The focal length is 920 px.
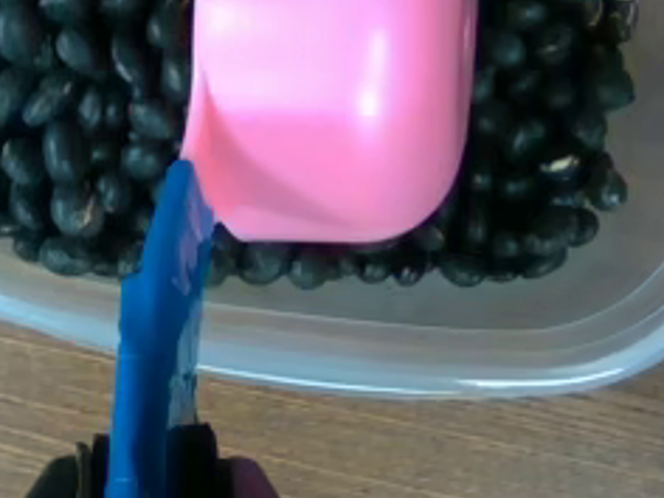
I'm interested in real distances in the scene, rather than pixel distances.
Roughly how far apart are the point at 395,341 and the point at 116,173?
0.06 m

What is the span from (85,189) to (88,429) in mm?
96

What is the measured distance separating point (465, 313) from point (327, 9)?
81 mm

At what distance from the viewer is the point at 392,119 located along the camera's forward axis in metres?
0.14

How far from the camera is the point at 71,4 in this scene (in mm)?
153

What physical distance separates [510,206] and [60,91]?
0.10 metres

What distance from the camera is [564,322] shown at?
0.17 metres

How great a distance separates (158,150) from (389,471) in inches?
4.59

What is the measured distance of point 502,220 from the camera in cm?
19.9

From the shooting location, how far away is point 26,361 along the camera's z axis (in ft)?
0.76

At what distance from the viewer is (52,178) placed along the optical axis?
0.16 meters

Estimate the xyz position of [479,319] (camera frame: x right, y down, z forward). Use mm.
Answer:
(28, 13, 190)

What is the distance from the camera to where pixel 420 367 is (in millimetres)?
169

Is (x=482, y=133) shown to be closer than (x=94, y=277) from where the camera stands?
No

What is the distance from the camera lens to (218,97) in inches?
5.28

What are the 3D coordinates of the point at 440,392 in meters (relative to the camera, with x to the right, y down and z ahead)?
(0.018, 0.025, 0.170)

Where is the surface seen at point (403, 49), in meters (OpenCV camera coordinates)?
(0.010, -0.029, 0.135)

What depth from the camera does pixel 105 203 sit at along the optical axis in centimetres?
16.4
